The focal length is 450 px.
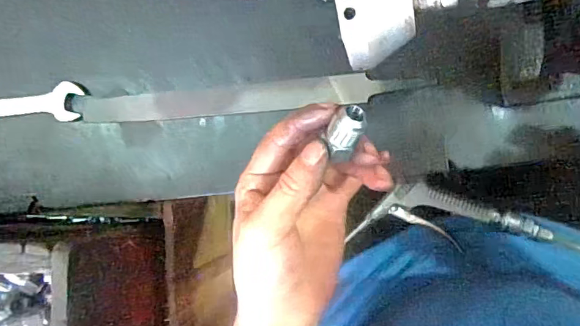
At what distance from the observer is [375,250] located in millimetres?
472

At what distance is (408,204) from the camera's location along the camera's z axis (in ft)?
1.520

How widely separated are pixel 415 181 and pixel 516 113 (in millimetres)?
151

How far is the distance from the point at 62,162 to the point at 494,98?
0.381 metres

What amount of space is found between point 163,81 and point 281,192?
0.695 ft

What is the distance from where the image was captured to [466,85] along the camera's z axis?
0.333m

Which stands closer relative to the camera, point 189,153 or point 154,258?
point 189,153

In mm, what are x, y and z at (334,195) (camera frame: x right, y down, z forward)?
(30, 21, 286)

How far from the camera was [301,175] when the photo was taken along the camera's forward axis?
23.3 cm

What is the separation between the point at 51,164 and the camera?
1.433 ft

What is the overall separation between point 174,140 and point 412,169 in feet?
0.781

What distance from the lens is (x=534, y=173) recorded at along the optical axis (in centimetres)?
41.7

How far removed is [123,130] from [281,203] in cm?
23.3

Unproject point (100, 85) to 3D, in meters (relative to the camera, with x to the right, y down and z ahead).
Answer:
(-0.167, -0.069, 0.418)

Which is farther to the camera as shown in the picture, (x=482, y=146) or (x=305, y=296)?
(x=482, y=146)

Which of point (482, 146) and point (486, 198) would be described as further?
point (486, 198)

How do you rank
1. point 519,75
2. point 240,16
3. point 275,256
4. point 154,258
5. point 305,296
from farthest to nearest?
point 154,258 > point 240,16 > point 519,75 > point 305,296 > point 275,256

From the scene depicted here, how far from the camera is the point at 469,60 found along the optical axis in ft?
1.073

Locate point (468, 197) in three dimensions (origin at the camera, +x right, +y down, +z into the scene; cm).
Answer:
(18.6, 3.6, 44.6)

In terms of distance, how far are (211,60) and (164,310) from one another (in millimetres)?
260

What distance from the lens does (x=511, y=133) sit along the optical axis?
0.333 m

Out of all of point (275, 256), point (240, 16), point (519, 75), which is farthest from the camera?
point (240, 16)

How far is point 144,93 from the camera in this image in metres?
0.404
